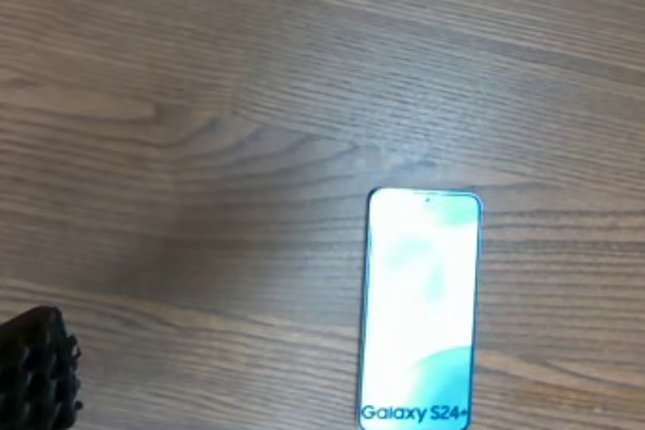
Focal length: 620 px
How far does the phone seen at 423,221 sit to either side of the jaws? Use cm.
3.6 right
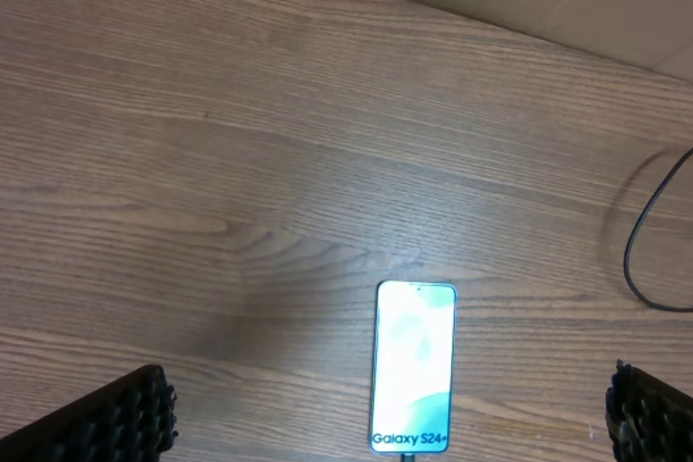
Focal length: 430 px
How far does the phone seen at 417,305 sit to either side of the jaws? Use cm.
3.7 right
